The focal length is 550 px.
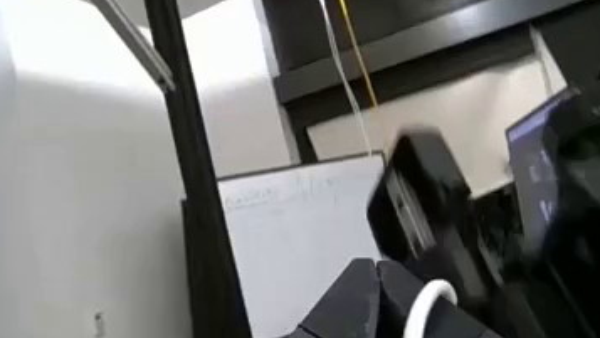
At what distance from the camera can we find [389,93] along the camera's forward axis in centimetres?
350.3

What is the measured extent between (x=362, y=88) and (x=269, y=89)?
0.604 meters

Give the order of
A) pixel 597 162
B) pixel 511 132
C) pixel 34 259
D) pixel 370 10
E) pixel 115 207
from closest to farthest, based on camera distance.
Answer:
pixel 597 162 → pixel 511 132 → pixel 34 259 → pixel 115 207 → pixel 370 10

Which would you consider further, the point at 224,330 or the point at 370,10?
the point at 370,10

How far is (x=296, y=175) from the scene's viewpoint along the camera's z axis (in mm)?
3097

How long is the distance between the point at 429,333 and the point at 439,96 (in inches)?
136.08

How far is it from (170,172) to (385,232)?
333.5 cm

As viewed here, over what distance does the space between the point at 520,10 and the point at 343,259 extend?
179.0cm

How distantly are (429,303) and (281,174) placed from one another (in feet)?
9.797

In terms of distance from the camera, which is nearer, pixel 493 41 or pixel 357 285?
pixel 357 285

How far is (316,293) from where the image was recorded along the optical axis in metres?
2.998

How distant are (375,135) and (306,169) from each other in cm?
63.4

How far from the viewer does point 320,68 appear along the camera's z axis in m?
3.610

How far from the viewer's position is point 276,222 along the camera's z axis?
298.0 cm

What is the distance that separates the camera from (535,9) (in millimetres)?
3126

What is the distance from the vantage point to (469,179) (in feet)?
10.829

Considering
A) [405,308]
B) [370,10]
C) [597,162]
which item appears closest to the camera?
[405,308]

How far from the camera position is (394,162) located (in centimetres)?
22.6

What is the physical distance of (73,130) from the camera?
3.051 meters

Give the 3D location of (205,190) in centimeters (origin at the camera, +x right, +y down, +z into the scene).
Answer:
(-12.1, 2.9, 71.1)

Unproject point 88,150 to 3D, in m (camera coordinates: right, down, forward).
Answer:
(-1.177, -0.100, 3.085)

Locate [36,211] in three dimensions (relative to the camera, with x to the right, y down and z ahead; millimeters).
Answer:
(-1314, 213, 2757)

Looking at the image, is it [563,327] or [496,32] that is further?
[496,32]
